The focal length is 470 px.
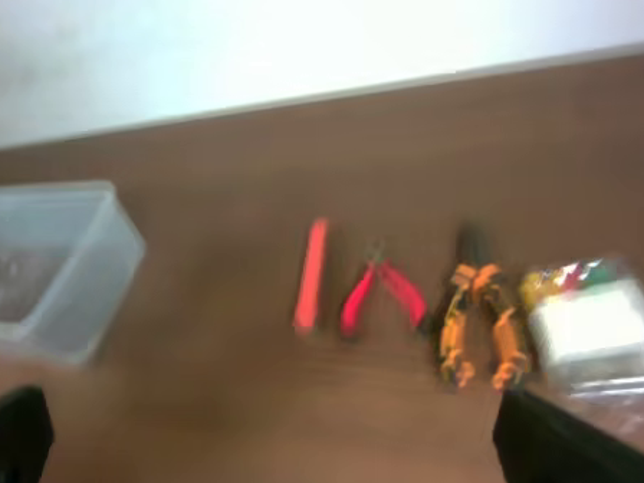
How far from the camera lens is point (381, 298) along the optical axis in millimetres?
442

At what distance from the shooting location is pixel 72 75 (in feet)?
2.294

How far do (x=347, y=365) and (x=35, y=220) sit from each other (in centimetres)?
44.7

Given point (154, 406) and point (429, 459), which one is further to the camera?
point (154, 406)

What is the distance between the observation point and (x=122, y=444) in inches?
15.79

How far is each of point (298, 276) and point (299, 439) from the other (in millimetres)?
163

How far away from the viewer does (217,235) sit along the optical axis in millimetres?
549

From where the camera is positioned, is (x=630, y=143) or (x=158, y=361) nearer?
(x=158, y=361)

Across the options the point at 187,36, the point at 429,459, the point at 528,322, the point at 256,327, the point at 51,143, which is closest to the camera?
the point at 429,459

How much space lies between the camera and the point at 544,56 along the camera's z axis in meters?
0.599

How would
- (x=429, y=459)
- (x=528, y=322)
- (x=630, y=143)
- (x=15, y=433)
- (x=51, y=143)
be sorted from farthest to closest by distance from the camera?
(x=51, y=143)
(x=630, y=143)
(x=528, y=322)
(x=429, y=459)
(x=15, y=433)

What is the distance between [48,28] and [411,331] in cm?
66.2

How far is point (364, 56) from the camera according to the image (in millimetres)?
622

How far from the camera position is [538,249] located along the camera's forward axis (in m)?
0.438

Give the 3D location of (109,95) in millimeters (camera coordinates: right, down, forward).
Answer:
(-345, -238, 722)

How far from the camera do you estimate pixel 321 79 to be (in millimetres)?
655

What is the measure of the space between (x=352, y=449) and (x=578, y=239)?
0.268 meters

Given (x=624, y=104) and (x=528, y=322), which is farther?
(x=624, y=104)

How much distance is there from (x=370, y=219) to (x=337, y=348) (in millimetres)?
154

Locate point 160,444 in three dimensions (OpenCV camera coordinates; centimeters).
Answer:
(-14.1, 17.8, 39.4)

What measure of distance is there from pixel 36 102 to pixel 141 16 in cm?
29.6

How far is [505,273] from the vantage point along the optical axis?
429 millimetres

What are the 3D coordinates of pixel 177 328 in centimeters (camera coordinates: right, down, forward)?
(-15.0, 9.1, 47.1)
